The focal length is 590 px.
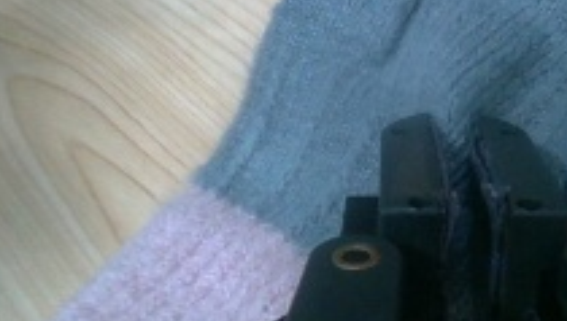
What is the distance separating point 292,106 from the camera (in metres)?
0.120

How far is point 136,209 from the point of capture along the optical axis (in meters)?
0.174

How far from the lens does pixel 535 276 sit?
7.3 centimetres

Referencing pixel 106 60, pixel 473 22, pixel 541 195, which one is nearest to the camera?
pixel 541 195

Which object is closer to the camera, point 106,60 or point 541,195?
point 541,195

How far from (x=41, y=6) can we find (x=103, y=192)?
0.082 metres

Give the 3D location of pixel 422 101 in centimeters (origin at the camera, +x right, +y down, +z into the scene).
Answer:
(2.5, -1.1, 10.2)

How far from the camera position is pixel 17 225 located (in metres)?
0.185

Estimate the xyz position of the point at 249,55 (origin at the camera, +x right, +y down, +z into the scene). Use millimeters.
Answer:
(-10, -32, 184)

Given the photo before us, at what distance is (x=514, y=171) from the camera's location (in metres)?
0.080

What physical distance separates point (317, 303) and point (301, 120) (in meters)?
0.058

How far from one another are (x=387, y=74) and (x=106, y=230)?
100mm

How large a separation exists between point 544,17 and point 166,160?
0.370 feet

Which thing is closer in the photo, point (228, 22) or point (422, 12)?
point (422, 12)

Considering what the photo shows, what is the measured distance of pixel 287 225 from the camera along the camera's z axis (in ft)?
0.380

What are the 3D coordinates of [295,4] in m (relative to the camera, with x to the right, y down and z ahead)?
(0.003, -0.034, 0.126)

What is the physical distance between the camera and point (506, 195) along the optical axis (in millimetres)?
76

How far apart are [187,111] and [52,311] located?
0.065 meters

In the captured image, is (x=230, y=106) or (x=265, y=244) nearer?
(x=265, y=244)

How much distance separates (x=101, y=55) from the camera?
20.3 centimetres

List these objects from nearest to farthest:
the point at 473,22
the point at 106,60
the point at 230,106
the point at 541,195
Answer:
the point at 541,195, the point at 473,22, the point at 230,106, the point at 106,60

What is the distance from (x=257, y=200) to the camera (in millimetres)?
119

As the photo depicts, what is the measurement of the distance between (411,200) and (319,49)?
0.169 feet
